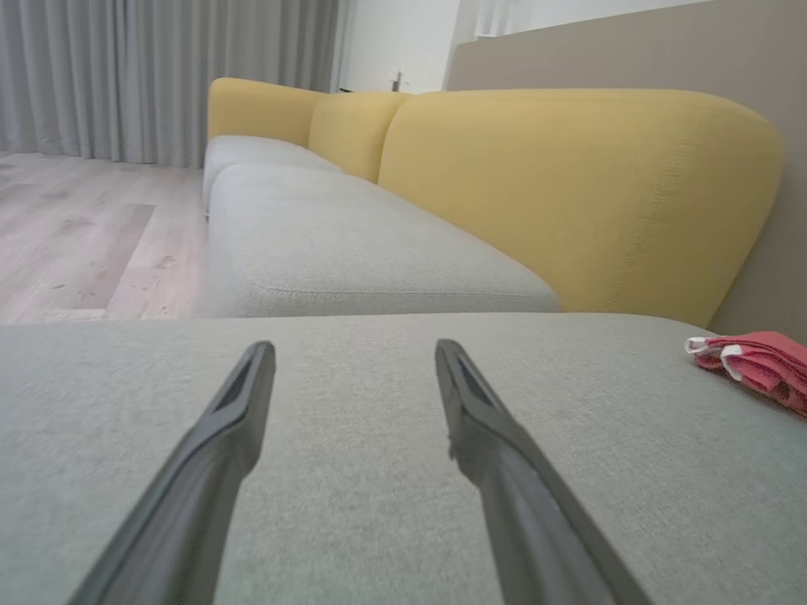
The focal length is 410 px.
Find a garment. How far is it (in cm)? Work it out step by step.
Location: (790, 377)
Endpoints: (781, 405), (806, 347)
Apparent size = √((806 − 781)² + (405 − 347)²) = 63 px
Actual size ≈ 5.3 cm
Depth = focal length × actual size / apparent size = 410 × 5.3 / 63 = 34.5 cm
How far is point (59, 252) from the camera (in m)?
1.353
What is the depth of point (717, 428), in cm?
28.8
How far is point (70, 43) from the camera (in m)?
2.678
